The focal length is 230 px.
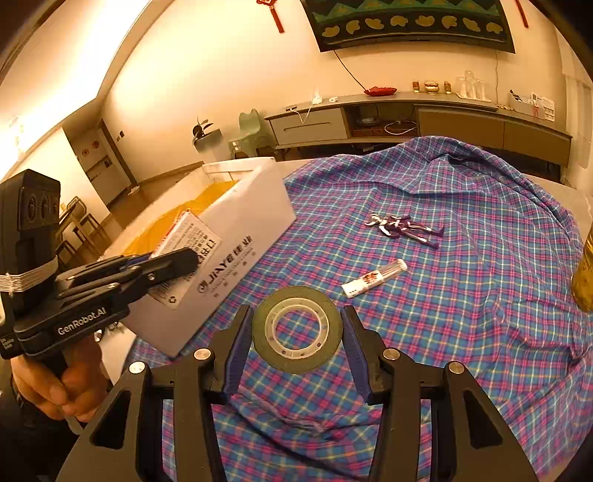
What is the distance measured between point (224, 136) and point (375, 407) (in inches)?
102.60

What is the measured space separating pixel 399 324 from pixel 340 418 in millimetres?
112

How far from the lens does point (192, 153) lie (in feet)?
8.798

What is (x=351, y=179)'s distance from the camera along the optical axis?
43.6 cm

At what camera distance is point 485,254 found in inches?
8.86

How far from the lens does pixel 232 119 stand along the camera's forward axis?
2022 mm

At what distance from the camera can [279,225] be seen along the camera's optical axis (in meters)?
0.359

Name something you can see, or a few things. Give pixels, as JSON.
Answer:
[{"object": "small clear tube", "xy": [374, 282]}]

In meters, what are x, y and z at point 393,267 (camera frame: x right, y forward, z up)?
(0.117, 0.257, -0.020)

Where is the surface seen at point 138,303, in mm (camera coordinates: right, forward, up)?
(-175, 203, -57)

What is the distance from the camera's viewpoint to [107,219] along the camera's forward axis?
3.125m

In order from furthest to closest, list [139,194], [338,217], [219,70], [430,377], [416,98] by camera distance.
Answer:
[139,194] → [219,70] → [416,98] → [338,217] → [430,377]

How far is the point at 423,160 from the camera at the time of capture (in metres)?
0.407

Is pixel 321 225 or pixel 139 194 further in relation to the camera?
pixel 139 194

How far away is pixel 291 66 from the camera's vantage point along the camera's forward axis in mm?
1416

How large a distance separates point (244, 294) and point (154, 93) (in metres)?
3.357

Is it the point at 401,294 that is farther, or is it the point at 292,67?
the point at 292,67

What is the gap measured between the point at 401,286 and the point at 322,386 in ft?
0.456
